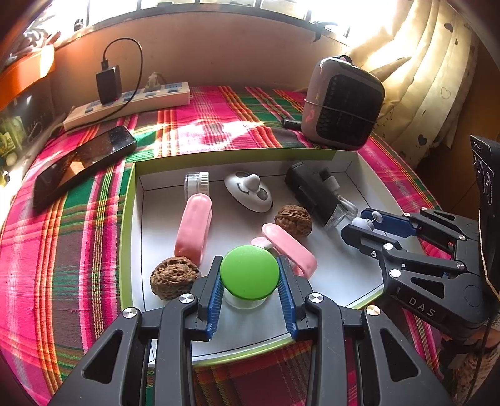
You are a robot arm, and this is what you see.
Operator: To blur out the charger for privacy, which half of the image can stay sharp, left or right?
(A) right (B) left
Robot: (A)
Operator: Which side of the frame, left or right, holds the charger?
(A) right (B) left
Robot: (B)
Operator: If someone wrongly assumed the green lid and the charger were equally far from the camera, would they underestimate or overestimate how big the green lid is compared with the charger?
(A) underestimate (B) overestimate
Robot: (B)
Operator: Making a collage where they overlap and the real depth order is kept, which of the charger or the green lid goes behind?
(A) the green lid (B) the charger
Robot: (B)
